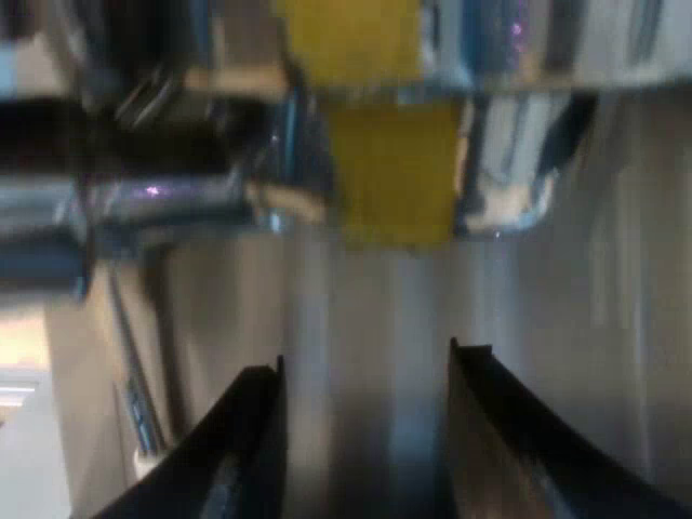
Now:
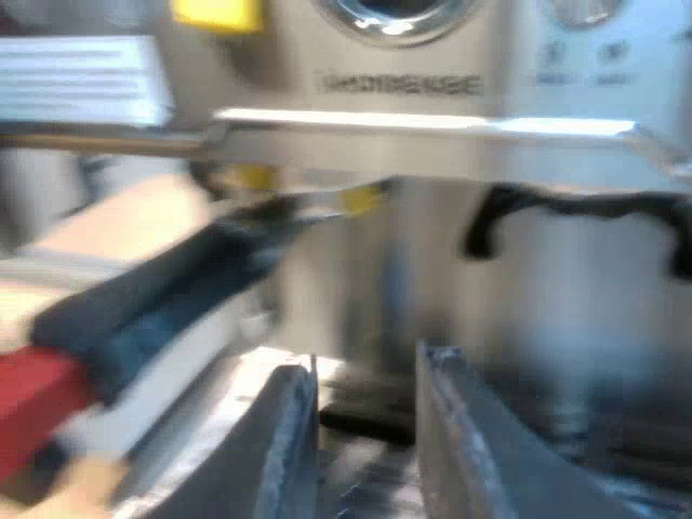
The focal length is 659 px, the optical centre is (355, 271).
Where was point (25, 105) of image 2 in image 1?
out of view
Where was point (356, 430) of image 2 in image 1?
out of view
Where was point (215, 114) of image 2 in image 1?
out of view
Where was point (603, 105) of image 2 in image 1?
out of view
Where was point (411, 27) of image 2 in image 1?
out of view
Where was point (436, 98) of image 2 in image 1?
out of view
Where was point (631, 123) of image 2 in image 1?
out of view
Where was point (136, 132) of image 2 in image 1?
out of view
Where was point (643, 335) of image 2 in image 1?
out of view
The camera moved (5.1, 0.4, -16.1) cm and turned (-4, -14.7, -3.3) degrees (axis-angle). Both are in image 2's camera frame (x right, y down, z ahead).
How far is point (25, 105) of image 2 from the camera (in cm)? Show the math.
In image 1: out of view, so can't triangulate
Depth ≈ 21.0 cm
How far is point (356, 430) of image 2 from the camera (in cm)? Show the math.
In image 1: out of view, so can't triangulate
Depth ≈ 33.3 cm
